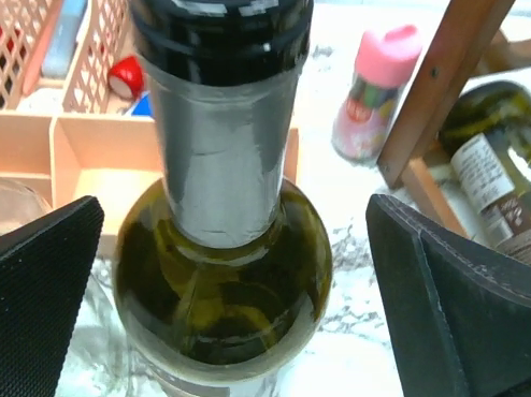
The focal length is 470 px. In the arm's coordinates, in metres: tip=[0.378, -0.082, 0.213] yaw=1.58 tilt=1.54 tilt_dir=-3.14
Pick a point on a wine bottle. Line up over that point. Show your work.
Wine bottle: pixel (221, 276)
Spot straight below the gripper: (224, 363)
Error right in the image: about -0.002 m
Error up in the image: about -0.028 m (measured parallel to the ground, though from here the point appears above the landing spot)
Image right, in the arm's axes = (cos(yaw), sin(yaw)) = (cos(1.58), sin(1.58)) = (-0.009, 1.000)
Image up, in the arm's axes = (-sin(yaw), cos(yaw)) = (-1.000, -0.009)
Move = error right * image right + error up * image up = -0.002 * (-0.009, 1.000) + (-0.028) * (-1.000, -0.009) = (0.028, -0.002) m
Target = tip + move = (0.378, -0.082) + (0.028, -0.002) = (0.406, -0.084) m
Distance to move = sqrt(0.028^2 + (-0.002)^2) = 0.028 m
Lined up already (within 0.02 m)? 0.028 >= 0.02, so no
